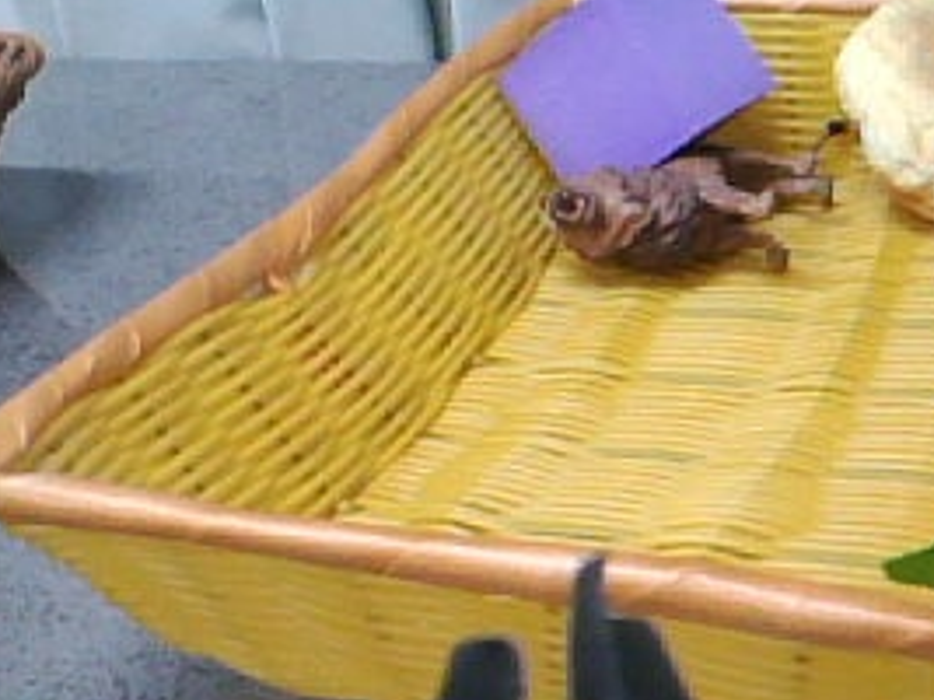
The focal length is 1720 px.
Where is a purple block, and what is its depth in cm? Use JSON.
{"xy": [645, 68], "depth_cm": 57.8}
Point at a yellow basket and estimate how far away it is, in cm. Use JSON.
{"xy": [348, 456], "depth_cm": 46.2}
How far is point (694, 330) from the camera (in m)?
0.54
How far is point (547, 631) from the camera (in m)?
0.32
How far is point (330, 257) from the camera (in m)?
0.50
